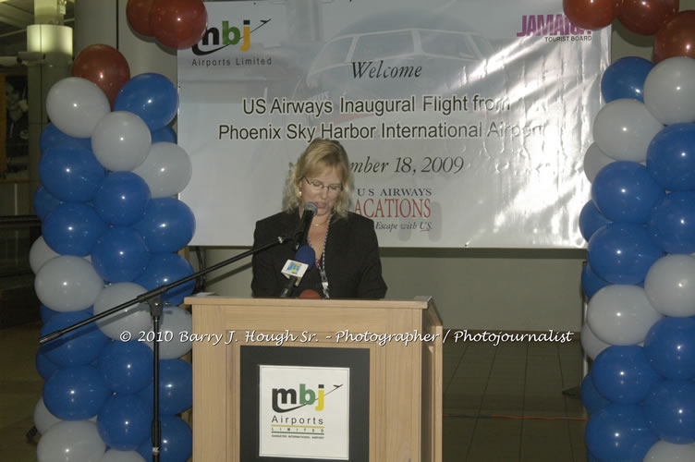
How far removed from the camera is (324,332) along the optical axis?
241cm

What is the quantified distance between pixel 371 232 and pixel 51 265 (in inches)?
62.2

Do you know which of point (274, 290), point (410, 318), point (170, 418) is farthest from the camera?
point (170, 418)

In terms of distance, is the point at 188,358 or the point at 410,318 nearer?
the point at 410,318

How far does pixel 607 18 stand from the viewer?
3.90m

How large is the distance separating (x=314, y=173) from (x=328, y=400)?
1.18 meters

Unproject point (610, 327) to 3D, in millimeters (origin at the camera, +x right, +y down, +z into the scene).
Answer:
(1138, 418, 3637)

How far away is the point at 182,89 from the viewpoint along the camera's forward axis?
15.3 ft

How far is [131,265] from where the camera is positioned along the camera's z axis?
3.93 meters

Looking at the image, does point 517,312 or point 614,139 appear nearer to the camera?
point 614,139

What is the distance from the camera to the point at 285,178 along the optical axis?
4.58 metres

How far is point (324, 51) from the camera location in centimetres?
453

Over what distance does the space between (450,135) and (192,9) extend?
4.80 ft

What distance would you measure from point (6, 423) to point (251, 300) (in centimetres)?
376

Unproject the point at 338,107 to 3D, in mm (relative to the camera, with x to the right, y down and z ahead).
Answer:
(-47, -662, 4508)

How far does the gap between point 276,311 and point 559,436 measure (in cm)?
329

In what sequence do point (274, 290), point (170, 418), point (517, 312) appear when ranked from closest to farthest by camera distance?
point (274, 290) < point (170, 418) < point (517, 312)

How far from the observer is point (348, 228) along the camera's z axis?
3516mm

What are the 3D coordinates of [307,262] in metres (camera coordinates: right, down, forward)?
(-0.12, 0.10, 2.60)

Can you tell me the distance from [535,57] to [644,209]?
1.18 m

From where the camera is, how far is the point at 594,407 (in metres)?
3.94

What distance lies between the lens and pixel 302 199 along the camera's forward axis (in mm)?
3451
